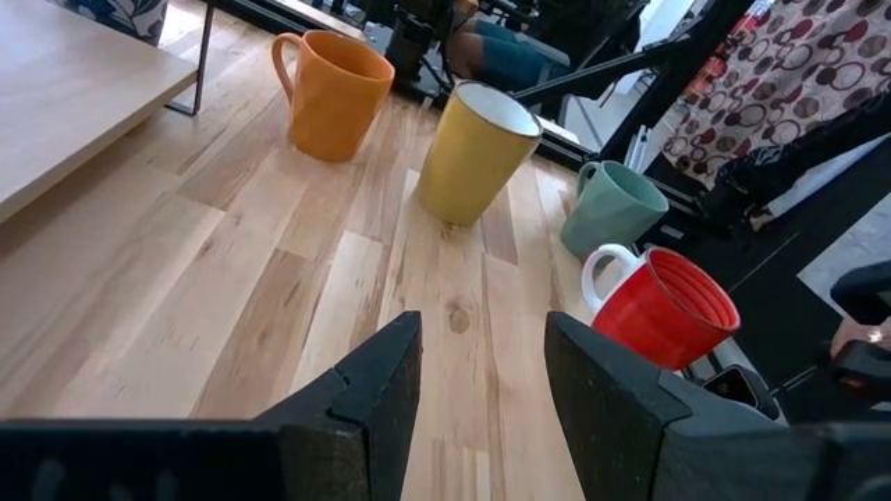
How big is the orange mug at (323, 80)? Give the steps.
Real span ≈ 11.6 cm
Edge pixels: (293, 142), (346, 36)
Span in pixels = √((346 − 293)² + (142 − 36)²) = 119 px
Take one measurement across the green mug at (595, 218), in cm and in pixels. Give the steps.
Real span ≈ 12.3 cm
Edge pixels: (567, 247), (640, 174)
Span in pixels = √((640 − 567)² + (247 − 174)²) = 103 px
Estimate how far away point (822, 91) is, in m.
2.148
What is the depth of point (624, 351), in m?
0.083
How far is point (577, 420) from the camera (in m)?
0.087
